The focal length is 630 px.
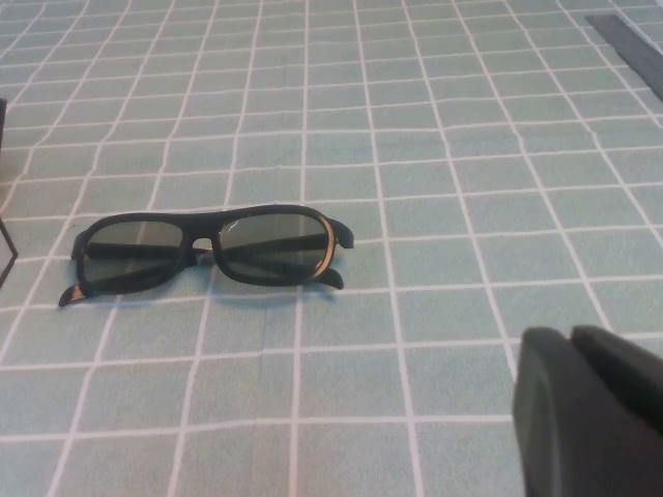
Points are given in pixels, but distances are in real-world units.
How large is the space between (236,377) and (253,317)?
38 mm

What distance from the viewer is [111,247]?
13.59 inches

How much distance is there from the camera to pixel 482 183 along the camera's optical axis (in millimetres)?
390

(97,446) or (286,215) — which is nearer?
(97,446)

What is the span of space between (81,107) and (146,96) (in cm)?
5.1

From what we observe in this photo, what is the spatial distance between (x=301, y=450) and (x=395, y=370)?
5.7cm

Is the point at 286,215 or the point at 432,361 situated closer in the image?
the point at 432,361

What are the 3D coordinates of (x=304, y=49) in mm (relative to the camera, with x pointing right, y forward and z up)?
(-22, 562, 190)

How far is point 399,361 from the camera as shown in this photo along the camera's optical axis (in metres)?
0.288

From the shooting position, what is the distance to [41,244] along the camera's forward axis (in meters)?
0.373

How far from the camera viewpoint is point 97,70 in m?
0.555

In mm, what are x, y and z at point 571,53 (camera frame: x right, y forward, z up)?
(198, 519, 171)

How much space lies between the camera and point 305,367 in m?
0.290

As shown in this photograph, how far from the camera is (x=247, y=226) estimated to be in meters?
0.325

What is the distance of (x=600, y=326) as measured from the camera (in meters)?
0.297

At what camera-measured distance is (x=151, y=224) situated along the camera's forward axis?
0.342 m

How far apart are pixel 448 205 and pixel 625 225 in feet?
0.318

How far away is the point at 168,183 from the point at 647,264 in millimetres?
288

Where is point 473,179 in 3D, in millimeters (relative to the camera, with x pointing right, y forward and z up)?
(91, 393, 51)

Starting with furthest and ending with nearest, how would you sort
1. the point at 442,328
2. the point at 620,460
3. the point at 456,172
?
the point at 456,172, the point at 442,328, the point at 620,460

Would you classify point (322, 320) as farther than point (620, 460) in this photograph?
Yes

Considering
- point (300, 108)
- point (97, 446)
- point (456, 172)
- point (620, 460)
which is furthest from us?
point (300, 108)

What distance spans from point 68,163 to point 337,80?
0.215m
